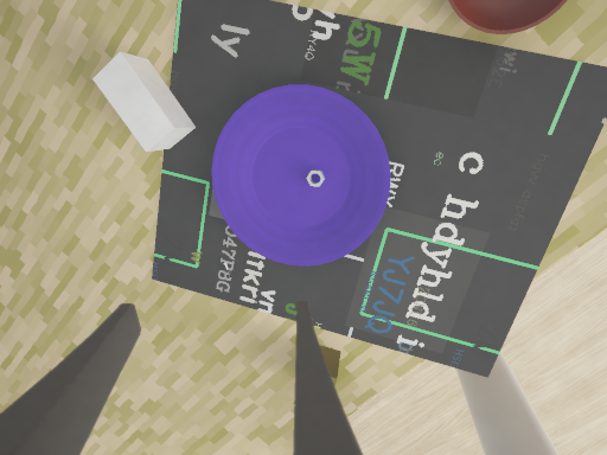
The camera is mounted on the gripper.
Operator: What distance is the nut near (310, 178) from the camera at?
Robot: Approximately 376 millimetres
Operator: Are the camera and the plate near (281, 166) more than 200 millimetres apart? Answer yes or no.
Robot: Yes
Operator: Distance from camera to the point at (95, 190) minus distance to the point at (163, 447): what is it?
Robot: Approximately -100 millimetres
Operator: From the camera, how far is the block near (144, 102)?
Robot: Approximately 351 millimetres
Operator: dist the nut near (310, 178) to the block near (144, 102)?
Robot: Approximately 176 millimetres
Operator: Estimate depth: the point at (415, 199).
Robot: Approximately 376 millimetres
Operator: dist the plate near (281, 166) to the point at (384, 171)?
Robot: Approximately 107 millimetres
